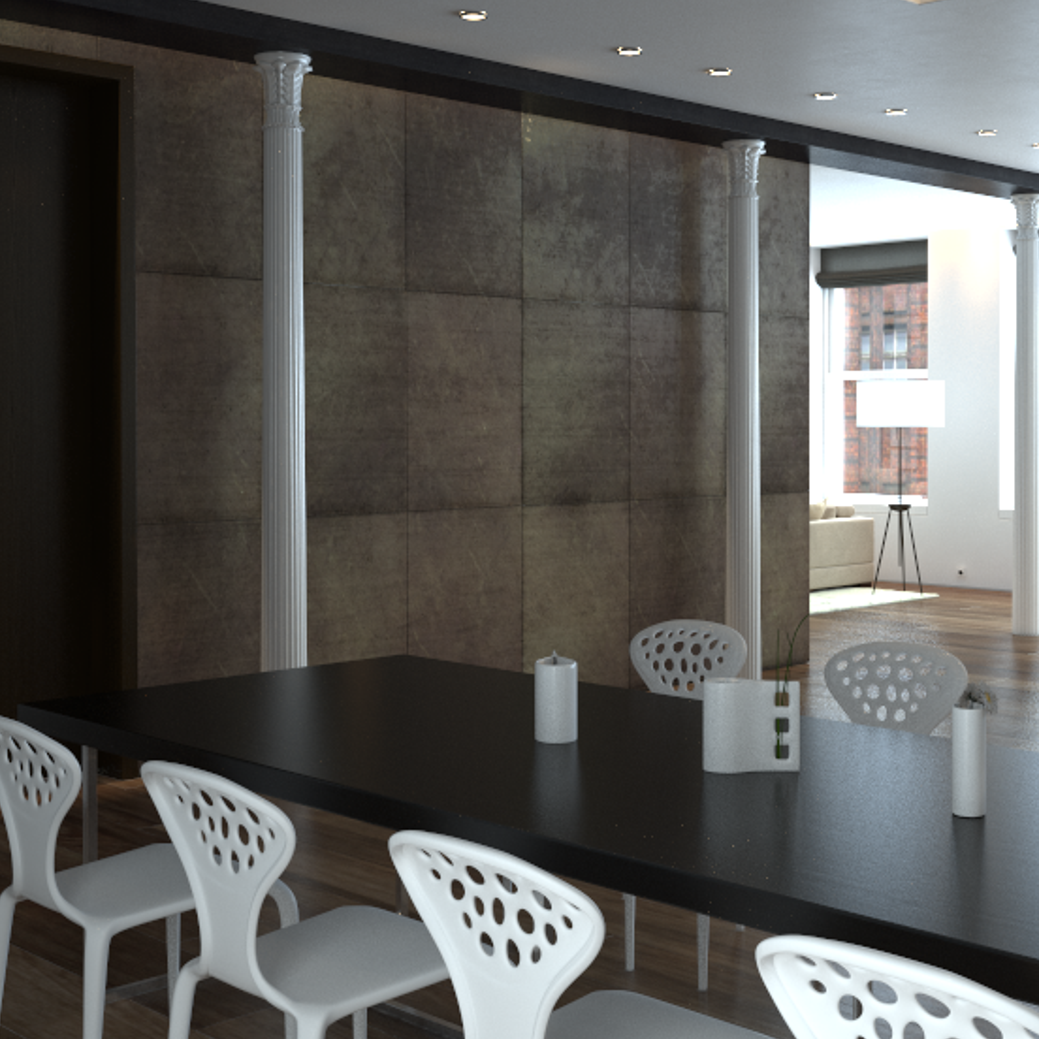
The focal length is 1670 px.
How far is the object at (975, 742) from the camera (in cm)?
293.6
